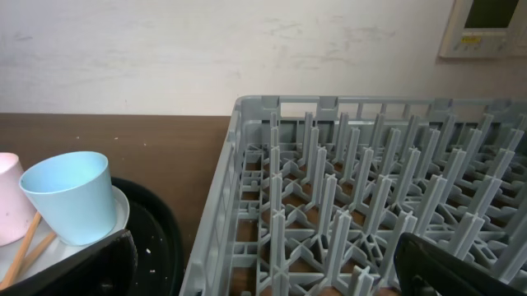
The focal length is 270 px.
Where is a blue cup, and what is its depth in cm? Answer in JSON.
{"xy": [81, 171], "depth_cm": 30.4}
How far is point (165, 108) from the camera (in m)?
0.63
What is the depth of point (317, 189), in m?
0.34
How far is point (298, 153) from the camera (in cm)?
44.8
